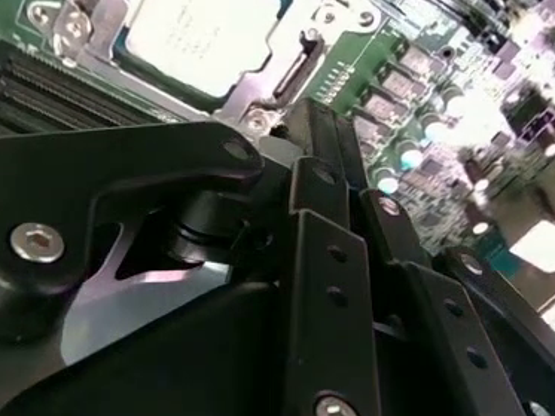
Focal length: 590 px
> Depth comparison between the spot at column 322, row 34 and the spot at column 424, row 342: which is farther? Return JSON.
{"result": "spot at column 322, row 34"}
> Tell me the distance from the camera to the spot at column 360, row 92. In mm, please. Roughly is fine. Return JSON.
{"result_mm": 214}
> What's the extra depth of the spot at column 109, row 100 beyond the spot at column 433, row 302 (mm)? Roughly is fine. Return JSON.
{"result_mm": 117}
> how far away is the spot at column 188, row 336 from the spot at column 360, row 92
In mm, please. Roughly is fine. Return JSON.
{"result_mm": 154}
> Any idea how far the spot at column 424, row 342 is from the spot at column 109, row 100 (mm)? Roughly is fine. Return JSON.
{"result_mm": 160}
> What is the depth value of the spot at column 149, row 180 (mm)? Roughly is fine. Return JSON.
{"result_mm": 95}
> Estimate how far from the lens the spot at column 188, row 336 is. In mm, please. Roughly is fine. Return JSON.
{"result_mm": 77}
